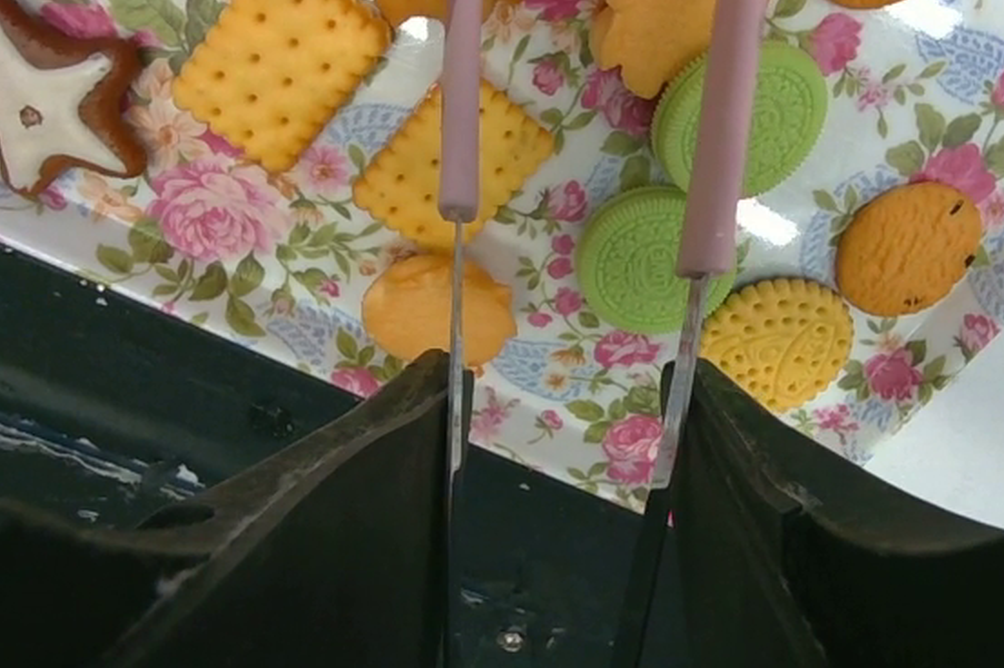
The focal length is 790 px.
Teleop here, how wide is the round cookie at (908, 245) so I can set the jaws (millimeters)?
About 43 mm
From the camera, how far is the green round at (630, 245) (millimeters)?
About 213 mm
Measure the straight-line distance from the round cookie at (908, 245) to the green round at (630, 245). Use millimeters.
About 80 mm
